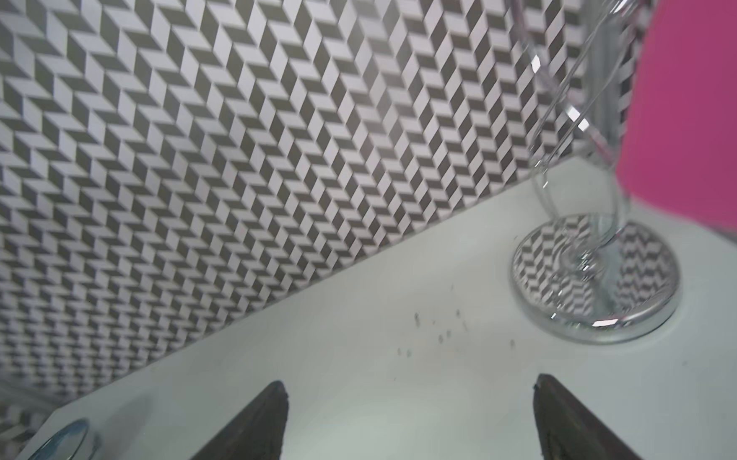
Give me the range from the camera to the metal rack @ (593, 283). (Unit: cm) Number only.
26.4
At what distance from the camera does the point at (336, 149) appear (cm)? Number only.
42.6
what is distance of the point at (216, 148) to the camera
(Unit: cm) Number only.
41.0
